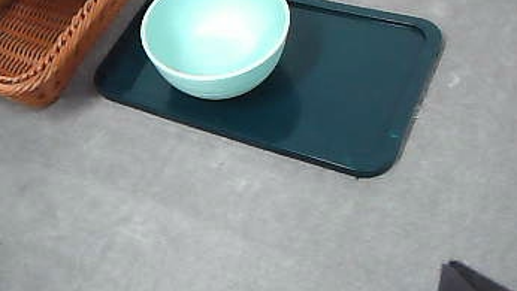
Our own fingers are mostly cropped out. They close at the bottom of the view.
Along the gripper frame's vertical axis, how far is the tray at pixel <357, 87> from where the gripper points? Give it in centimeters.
down 9.7cm

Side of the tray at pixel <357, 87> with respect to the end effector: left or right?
right

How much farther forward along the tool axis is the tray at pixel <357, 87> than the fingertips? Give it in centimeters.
41.2cm

